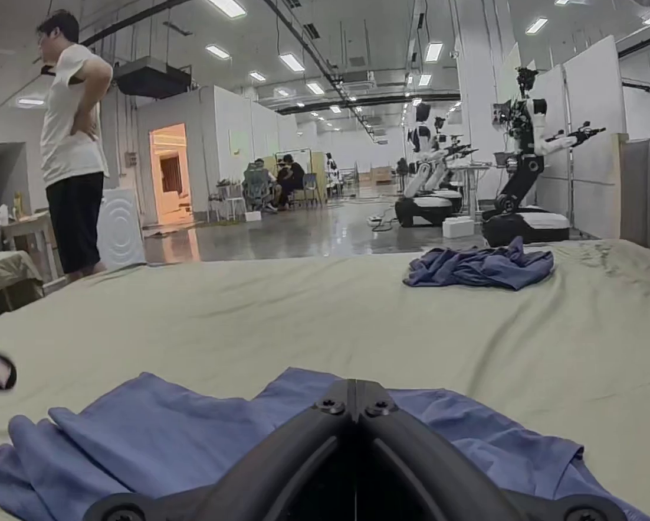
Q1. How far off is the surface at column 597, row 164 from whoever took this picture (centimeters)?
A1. 218 centimeters

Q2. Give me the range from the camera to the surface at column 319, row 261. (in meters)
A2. 1.01 meters

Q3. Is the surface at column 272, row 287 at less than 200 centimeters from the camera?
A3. Yes

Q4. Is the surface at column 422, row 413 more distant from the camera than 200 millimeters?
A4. Yes

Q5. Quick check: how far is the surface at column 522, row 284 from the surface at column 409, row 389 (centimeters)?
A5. 42 centimeters

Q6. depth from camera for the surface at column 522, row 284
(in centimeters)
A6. 61 centimeters

